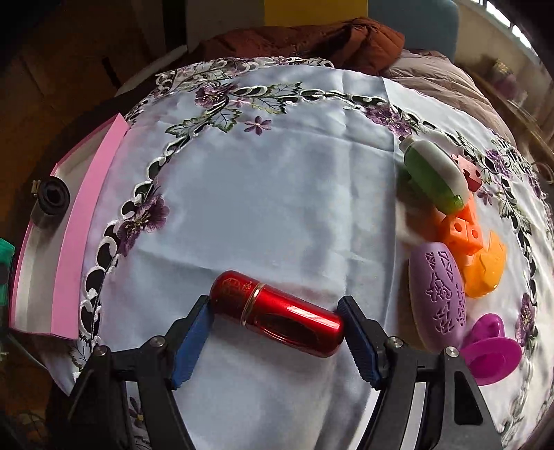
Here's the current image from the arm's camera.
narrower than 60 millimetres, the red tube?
yes
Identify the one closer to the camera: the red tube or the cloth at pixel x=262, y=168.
the red tube
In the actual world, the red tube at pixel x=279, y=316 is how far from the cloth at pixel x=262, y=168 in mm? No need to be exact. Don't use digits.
one hundred sixteen millimetres
